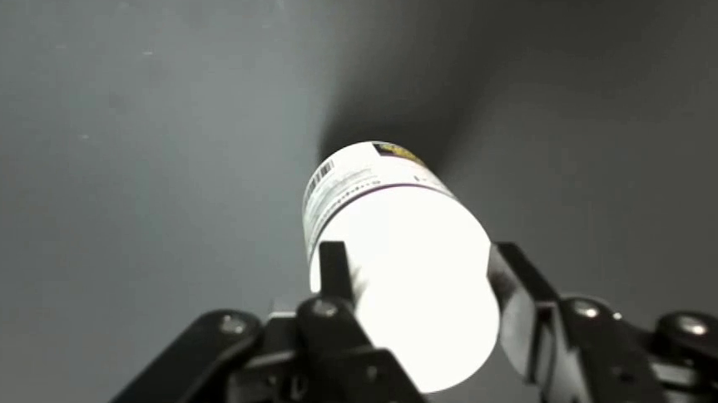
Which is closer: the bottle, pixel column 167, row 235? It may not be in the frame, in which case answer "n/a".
bottle

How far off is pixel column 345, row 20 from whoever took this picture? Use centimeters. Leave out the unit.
26.0

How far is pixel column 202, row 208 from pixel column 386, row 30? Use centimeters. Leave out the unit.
12.0

